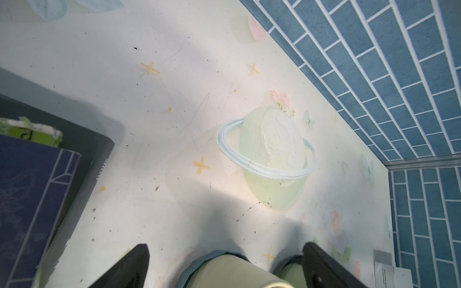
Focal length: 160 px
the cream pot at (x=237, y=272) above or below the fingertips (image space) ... Below.
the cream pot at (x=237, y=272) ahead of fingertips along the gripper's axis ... 1.3 inches.
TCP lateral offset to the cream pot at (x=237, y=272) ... 0.5 inches to the right.
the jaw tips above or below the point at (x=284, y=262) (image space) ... Above.
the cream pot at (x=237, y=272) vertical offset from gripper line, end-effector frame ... 3.3 inches down.
